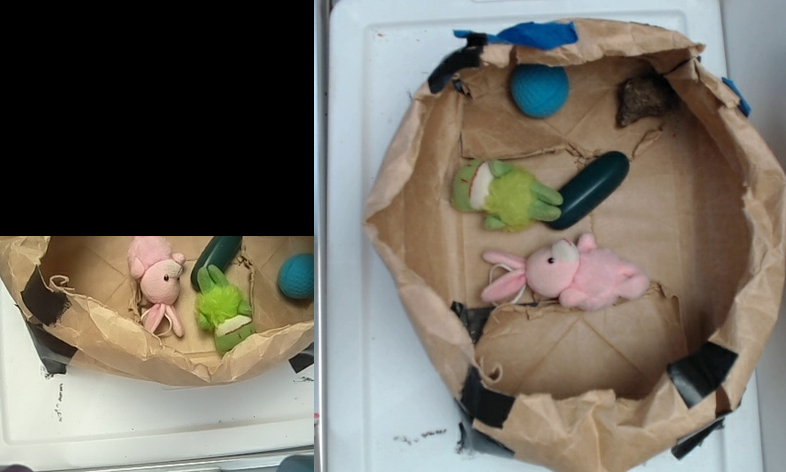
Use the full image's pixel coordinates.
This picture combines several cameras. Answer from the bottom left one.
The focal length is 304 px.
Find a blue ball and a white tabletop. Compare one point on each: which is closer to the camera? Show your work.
Blue ball: pixel (302, 275), depth ≈ 25.8 cm
White tabletop: pixel (173, 420), depth ≈ 28.7 cm
Depths: 25.8 < 28.7
Answer: blue ball
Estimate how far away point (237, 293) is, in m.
0.26
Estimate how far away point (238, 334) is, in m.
0.26
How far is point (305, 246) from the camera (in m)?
0.29
